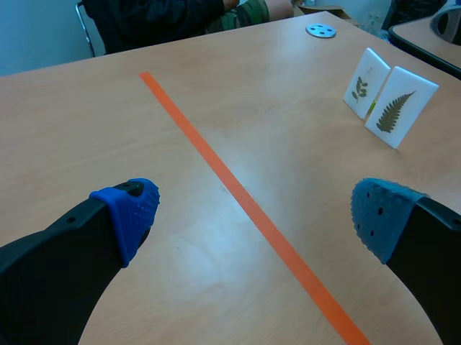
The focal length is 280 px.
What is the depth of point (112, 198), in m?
0.09
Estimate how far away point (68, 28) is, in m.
0.90
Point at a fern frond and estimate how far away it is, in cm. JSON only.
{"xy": [399, 108], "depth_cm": 41.5}
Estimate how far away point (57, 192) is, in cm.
34.0
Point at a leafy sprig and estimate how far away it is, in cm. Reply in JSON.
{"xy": [362, 85], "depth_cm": 47.7}
